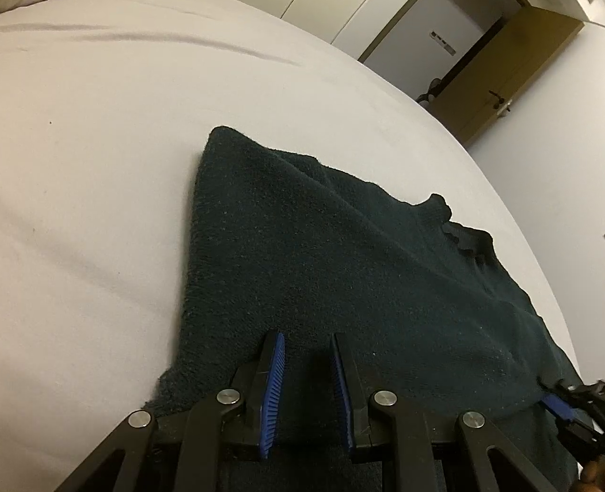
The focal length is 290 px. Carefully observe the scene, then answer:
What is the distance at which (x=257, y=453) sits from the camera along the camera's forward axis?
0.198 ft

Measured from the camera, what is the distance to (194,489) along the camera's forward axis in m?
0.041

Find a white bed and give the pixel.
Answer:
(52, 175)

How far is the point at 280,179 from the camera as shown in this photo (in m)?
0.173

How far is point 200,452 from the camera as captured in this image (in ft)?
0.168

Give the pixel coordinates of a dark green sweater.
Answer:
[361, 283]

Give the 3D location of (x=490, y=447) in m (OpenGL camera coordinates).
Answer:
(0.050, -0.051, -0.050)

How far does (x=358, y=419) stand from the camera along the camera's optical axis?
67 mm

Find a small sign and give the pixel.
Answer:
(441,42)

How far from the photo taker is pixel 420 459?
0.049 metres

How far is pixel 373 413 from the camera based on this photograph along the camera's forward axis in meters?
0.068

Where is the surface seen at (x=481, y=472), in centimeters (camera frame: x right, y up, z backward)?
(4.3, -5.2, -4.3)

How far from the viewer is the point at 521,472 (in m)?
0.038
